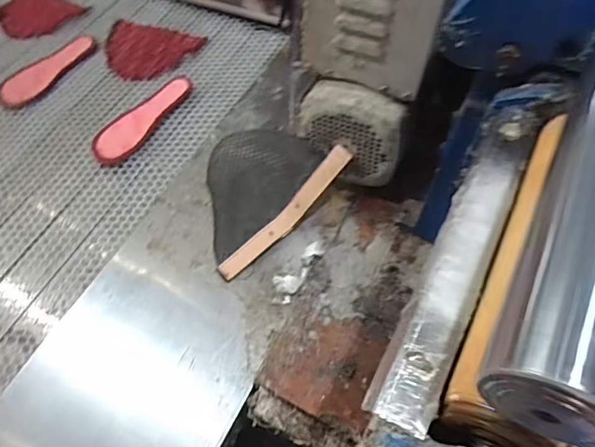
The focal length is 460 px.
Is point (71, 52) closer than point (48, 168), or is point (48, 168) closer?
point (48, 168)

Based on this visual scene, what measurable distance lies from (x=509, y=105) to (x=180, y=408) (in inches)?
17.20

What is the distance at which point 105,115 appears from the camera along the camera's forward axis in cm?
77.1

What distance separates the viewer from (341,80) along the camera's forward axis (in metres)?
0.550

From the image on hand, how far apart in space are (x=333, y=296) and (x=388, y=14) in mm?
309

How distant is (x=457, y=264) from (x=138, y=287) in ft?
1.335

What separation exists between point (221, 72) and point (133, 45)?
0.189m

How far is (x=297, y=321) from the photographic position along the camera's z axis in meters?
0.534

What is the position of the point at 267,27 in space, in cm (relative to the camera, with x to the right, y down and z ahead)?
(-6.2, -39.3, 92.0)

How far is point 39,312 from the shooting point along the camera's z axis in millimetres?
583

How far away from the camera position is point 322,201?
65.6 centimetres

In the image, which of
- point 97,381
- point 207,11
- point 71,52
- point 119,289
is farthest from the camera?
point 207,11

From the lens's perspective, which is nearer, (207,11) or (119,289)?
(119,289)

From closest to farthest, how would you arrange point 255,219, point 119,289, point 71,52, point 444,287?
point 444,287
point 119,289
point 255,219
point 71,52

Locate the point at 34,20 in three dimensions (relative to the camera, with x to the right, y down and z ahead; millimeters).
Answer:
(-581, -447, 952)

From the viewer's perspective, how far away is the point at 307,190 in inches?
23.54

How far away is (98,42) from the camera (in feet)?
2.834

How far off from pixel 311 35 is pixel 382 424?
16.23 inches

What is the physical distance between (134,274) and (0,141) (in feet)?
1.238

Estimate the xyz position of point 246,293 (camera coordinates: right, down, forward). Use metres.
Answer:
(-0.065, 0.088, 0.572)

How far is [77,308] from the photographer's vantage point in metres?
0.545

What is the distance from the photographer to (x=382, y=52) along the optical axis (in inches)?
19.46
